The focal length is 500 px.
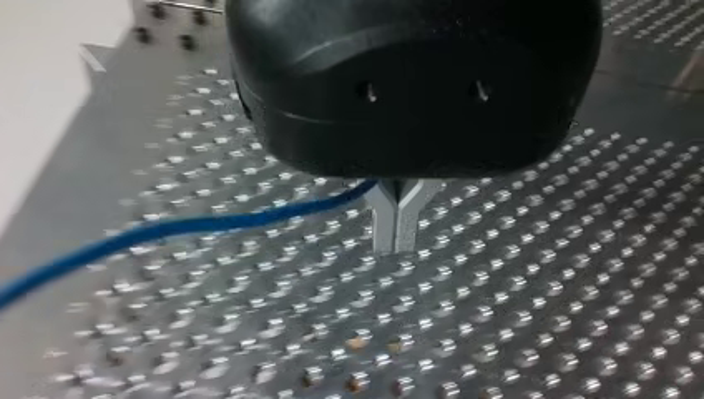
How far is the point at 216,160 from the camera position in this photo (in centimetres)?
28.3

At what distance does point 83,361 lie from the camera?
205 millimetres

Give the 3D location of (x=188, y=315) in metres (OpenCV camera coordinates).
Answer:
(-0.075, 0.044, 0.224)

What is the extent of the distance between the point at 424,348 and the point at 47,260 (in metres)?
0.177

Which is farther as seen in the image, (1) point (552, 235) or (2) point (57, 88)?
(2) point (57, 88)

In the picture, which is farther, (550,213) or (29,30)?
(29,30)

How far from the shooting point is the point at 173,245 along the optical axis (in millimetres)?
245

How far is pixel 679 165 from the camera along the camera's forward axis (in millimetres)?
344

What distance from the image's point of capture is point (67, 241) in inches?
9.36

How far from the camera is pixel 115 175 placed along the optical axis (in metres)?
0.266

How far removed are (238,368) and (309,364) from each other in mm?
30

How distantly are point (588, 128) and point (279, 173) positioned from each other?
0.219 metres

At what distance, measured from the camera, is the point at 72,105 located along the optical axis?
303mm

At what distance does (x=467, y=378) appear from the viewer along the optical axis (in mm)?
227

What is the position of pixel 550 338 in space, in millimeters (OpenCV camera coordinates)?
(93, 60, 245)

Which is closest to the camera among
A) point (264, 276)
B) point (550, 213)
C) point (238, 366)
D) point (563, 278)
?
point (238, 366)

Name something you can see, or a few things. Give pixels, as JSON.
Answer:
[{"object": "blue cable", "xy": [191, 226]}]

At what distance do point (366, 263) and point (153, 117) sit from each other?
15.3 centimetres
